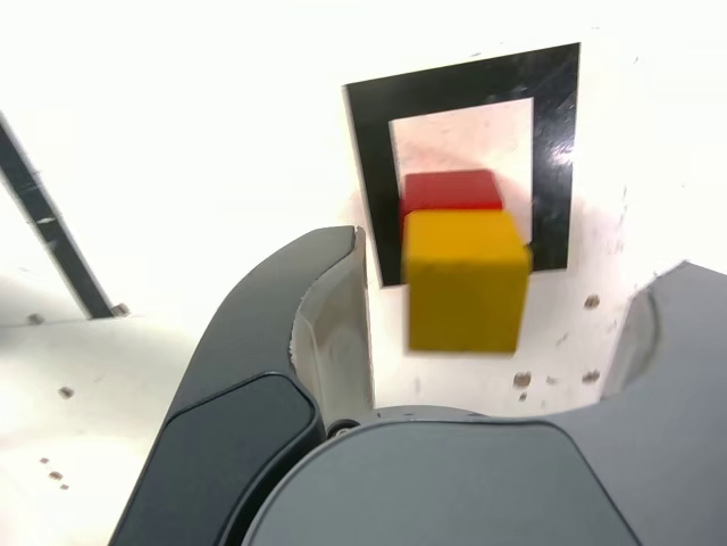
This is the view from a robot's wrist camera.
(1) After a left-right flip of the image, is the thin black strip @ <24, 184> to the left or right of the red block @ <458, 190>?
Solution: right
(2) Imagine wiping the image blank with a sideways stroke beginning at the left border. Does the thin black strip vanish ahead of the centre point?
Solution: yes
